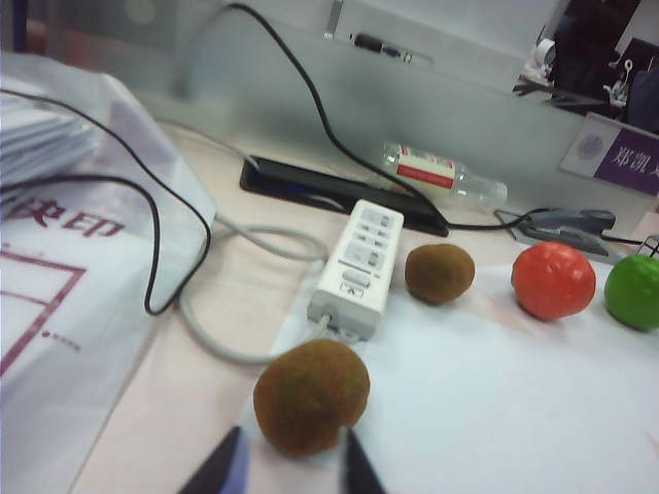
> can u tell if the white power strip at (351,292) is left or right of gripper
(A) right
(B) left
(A) right
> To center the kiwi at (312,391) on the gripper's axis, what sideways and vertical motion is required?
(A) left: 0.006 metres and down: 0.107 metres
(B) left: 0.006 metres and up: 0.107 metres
(A) left: 0.006 metres and down: 0.107 metres
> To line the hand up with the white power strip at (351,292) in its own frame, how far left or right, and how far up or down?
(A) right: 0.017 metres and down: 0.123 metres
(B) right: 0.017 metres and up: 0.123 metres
(A) right: 0.017 metres and down: 0.123 metres
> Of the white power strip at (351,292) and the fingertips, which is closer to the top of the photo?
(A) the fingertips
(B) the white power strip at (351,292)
(B) the white power strip at (351,292)
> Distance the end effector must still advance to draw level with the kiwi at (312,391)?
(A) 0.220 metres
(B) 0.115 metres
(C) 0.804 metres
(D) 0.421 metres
(B) 0.115 metres
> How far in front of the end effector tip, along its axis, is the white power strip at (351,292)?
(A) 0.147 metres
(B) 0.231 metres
(B) 0.231 metres
